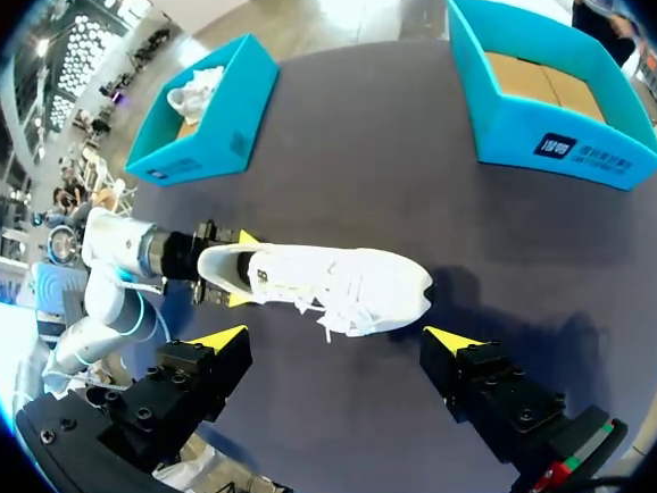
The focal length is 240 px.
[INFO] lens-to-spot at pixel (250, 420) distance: 347 mm
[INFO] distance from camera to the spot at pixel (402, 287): 244 mm
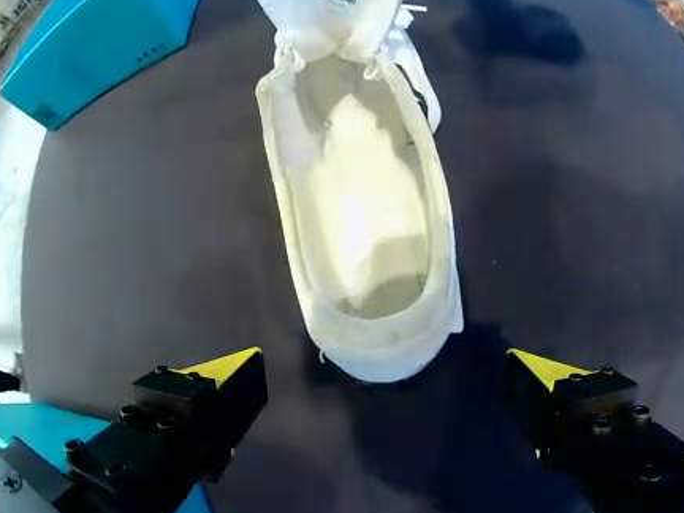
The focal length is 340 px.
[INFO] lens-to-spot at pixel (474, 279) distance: 205 mm
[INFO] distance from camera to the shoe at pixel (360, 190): 207 mm
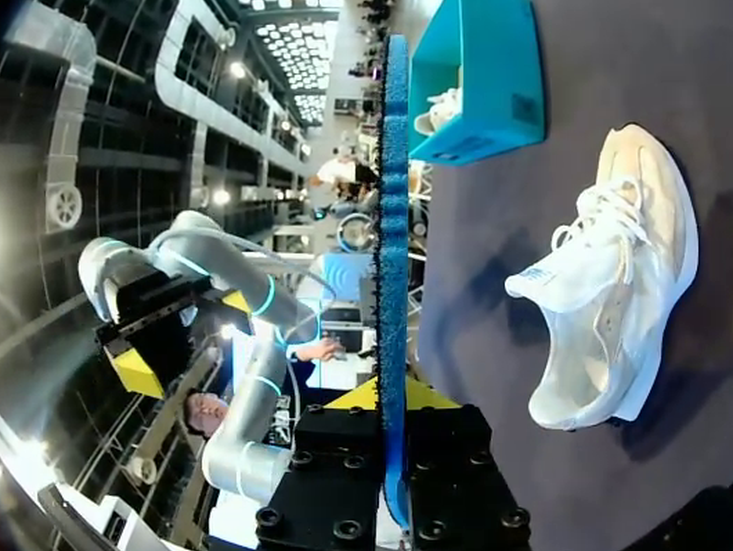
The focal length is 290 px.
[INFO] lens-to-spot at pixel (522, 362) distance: 403 mm
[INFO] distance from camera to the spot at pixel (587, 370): 191 mm
